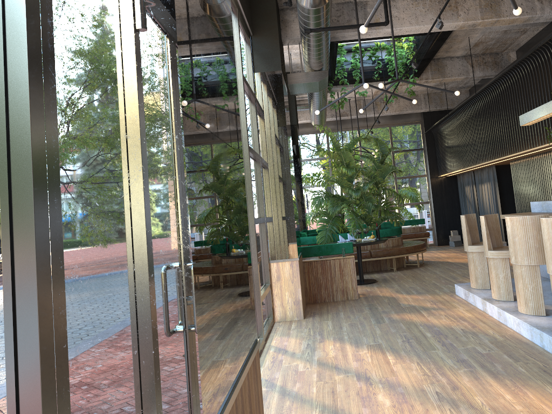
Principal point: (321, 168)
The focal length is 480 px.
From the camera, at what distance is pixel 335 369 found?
13.4 feet

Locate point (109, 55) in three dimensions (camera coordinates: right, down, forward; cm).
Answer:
(-60, -32, 134)

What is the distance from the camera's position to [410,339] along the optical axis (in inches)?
188

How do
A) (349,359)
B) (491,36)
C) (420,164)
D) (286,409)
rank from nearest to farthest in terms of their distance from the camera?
(286,409) < (349,359) < (491,36) < (420,164)

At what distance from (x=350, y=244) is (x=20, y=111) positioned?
245 inches

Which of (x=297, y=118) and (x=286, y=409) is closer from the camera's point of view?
(x=286, y=409)

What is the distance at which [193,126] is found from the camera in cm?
144

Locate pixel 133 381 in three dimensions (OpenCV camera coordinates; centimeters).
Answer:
(-50, 56, 126)

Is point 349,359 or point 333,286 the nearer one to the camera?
point 349,359

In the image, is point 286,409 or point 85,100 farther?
point 286,409

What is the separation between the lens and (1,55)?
4.12 feet

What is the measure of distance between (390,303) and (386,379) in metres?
2.89

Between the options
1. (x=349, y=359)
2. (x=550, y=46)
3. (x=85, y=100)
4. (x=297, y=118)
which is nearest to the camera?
(x=85, y=100)

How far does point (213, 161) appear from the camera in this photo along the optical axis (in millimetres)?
1673

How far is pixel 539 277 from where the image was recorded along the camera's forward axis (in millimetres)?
4641

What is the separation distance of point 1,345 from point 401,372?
3.28 m

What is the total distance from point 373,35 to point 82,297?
22.1 ft

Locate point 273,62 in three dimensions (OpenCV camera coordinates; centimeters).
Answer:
(-65, -142, 642)

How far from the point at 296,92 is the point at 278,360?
461 cm

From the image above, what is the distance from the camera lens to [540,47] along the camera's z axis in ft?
23.6

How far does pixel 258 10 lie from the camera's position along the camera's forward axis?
6.48 meters

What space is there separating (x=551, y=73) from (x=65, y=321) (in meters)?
7.42

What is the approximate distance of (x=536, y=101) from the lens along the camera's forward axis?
305 inches
